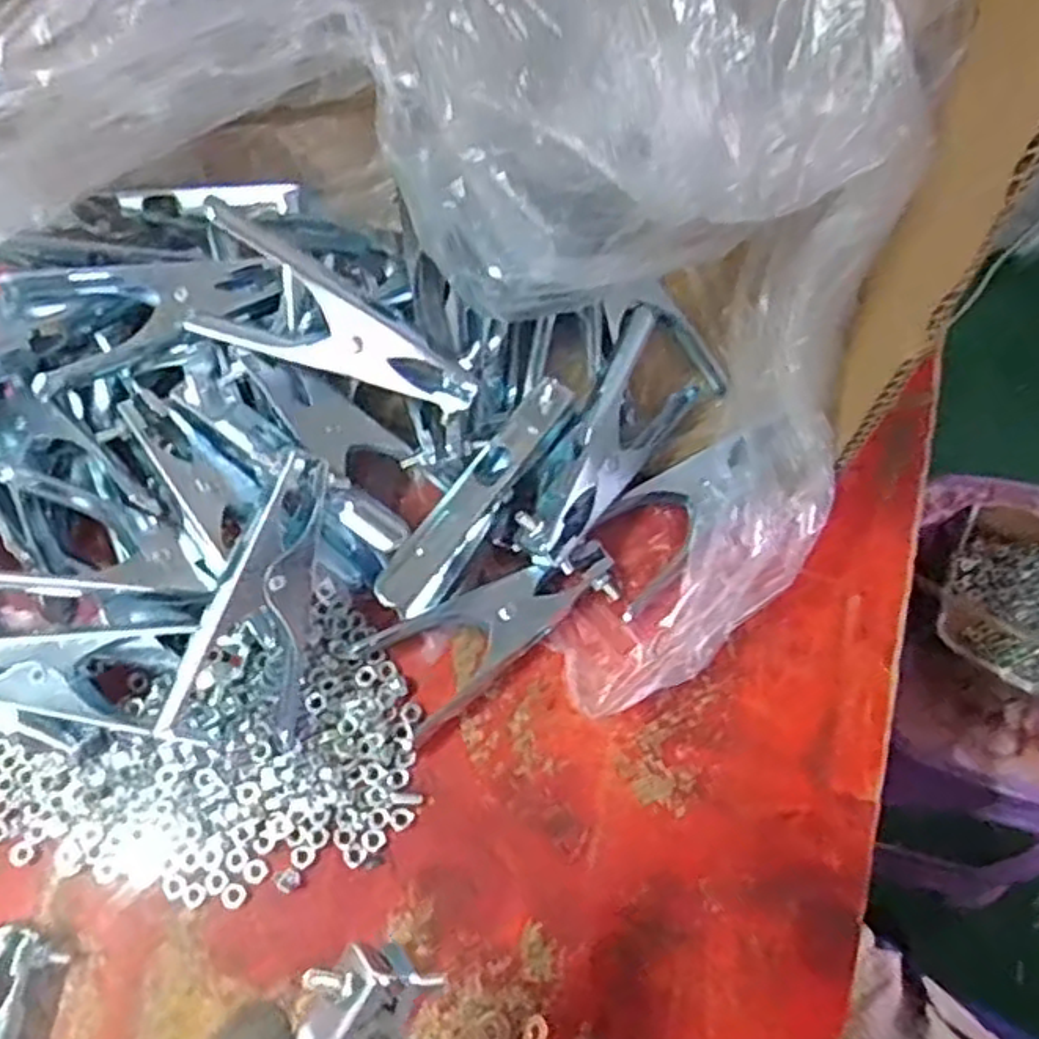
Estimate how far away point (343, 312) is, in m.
0.398
